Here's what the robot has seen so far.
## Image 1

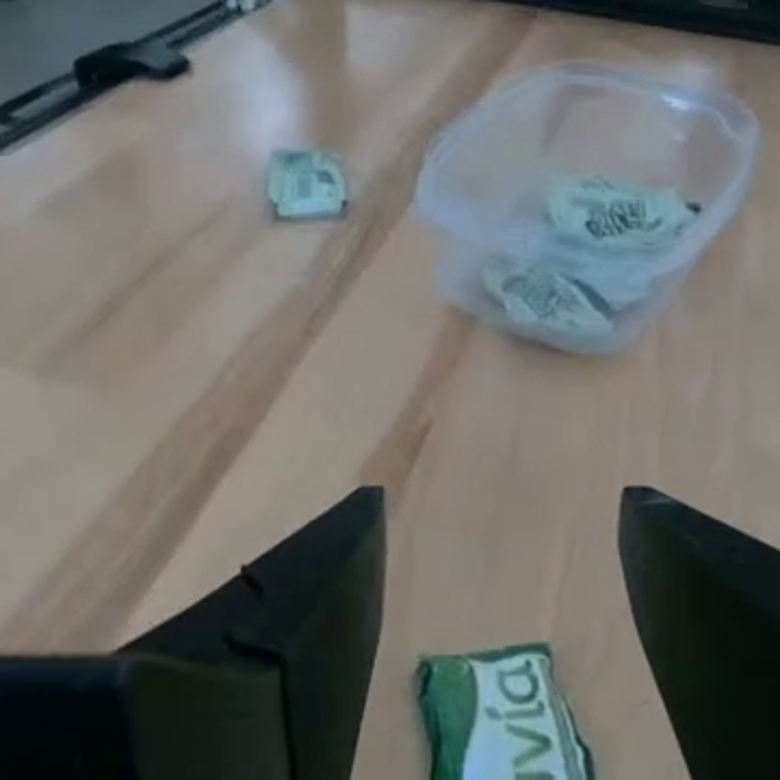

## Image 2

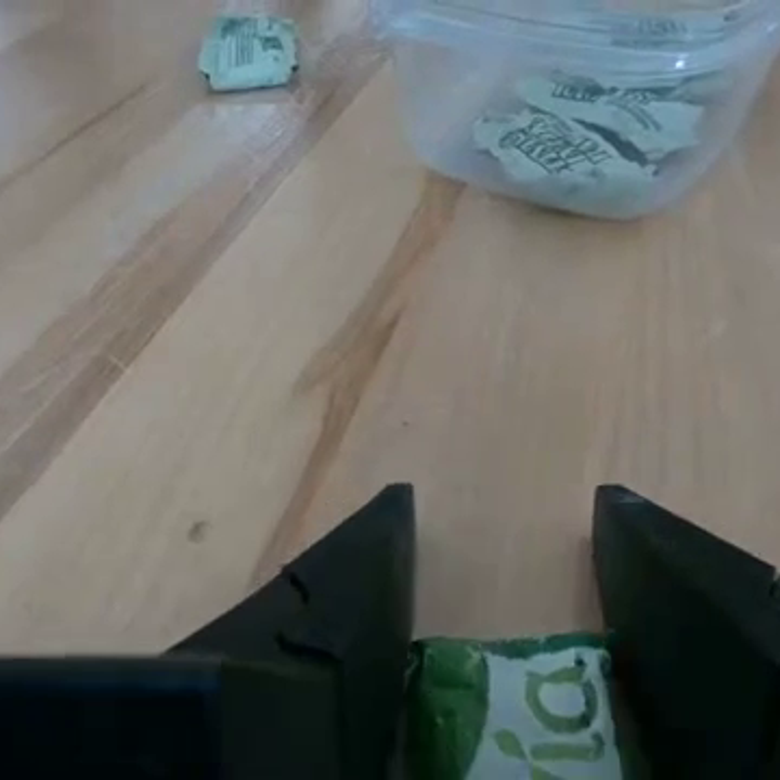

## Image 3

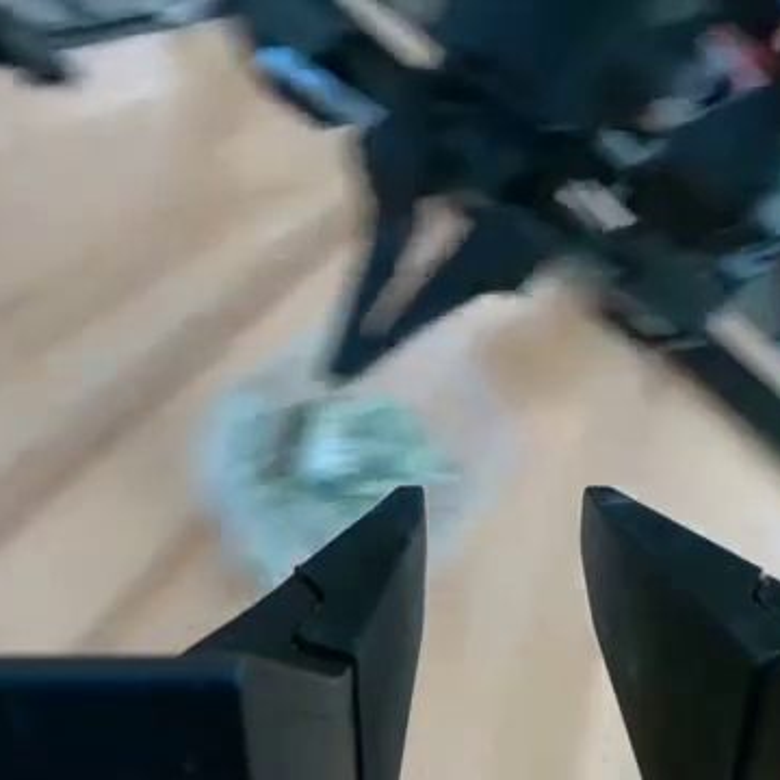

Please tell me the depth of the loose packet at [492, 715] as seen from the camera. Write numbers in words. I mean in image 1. Fourteen centimetres.
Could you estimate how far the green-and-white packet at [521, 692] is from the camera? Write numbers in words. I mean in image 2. Eight centimetres.
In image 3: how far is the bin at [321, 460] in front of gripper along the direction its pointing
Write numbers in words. Nineteen centimetres.
